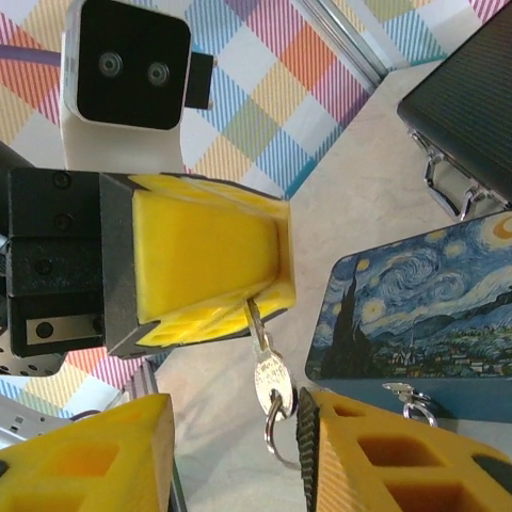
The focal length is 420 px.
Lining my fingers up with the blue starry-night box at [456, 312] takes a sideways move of 14.9 cm to the right.
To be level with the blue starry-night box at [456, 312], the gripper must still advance 16.7 cm.
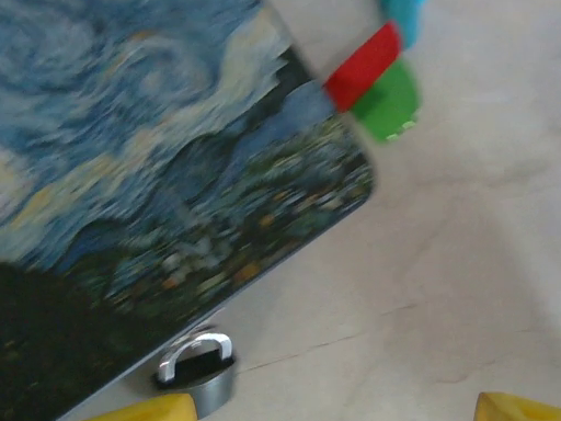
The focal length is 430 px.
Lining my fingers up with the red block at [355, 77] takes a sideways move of 1.3 cm to the right.
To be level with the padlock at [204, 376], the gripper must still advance 5.6 cm.
